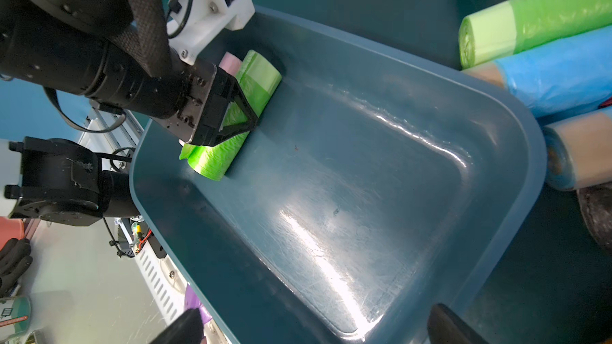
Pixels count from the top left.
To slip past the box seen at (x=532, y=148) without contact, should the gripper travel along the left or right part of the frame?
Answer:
Left.
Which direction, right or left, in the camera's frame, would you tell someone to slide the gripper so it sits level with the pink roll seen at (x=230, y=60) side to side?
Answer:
Left.
